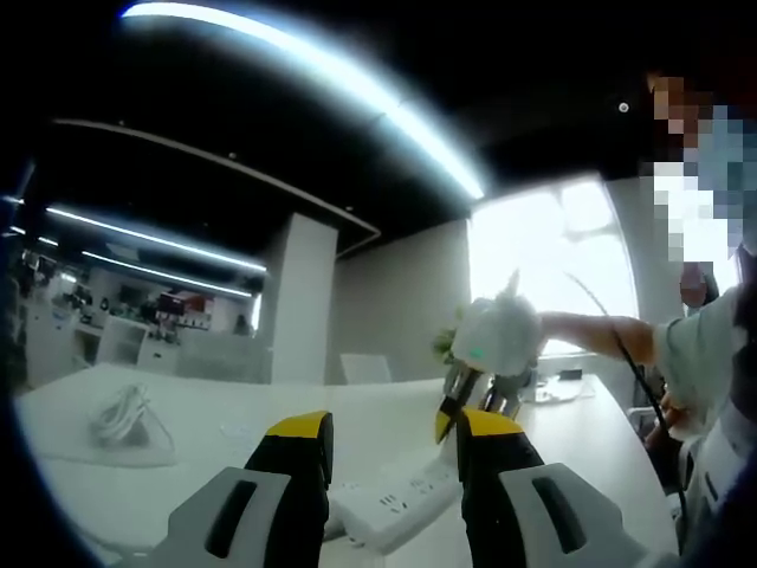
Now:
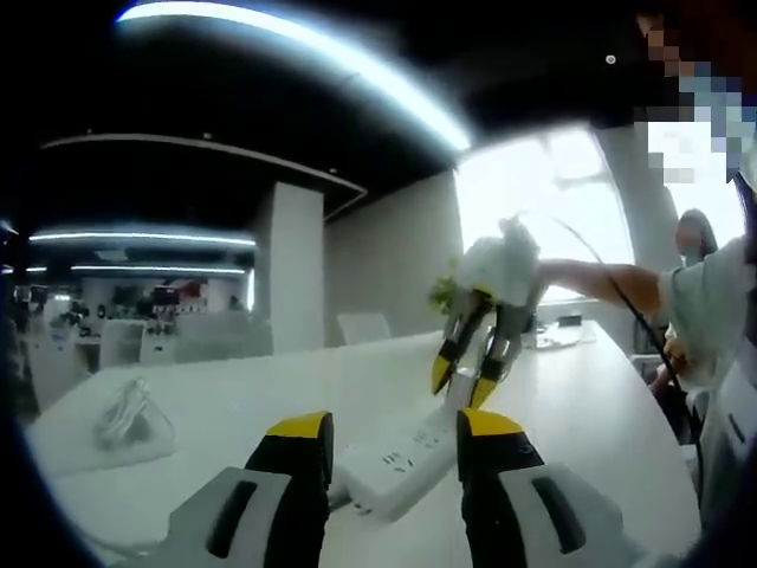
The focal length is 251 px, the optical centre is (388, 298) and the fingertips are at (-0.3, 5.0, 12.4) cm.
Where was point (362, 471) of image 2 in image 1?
[358, 508]
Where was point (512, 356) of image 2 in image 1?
[510, 411]
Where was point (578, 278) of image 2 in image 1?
[579, 332]
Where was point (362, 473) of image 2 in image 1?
[358, 510]
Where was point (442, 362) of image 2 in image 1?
[443, 417]
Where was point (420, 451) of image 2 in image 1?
[415, 496]
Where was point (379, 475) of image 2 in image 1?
[375, 513]
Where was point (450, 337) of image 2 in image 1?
[450, 394]
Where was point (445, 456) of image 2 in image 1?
[439, 499]
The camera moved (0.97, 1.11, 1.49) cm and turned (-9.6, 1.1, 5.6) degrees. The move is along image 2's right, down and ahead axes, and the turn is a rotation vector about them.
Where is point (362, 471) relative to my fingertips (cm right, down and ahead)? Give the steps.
In image 1: (358, 508)
Lens distortion: too large to triangulate
Estimated depth: about 16.2 cm
Right of the camera: about -2.1 cm
Down from the camera: about 13.6 cm
From the fingertips = (right, down, depth) - fingertips = (-2.1, 13.6, 16.2) - (-0.3, 5.0, 12.4) = (-1.8, 8.6, 3.8) cm
Between the fingers? no
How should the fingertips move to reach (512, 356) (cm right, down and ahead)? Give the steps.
In image 1: (510, 411)
Lens distortion: too large to triangulate
Estimated depth: about 24.3 cm
Right of the camera: about 13.4 cm
Down from the camera: about 6.3 cm
From the fingertips = (right, down, depth) - fingertips = (13.4, 6.3, 24.3) - (-0.3, 5.0, 12.4) = (13.7, 1.3, 11.9) cm
Between the fingers? no
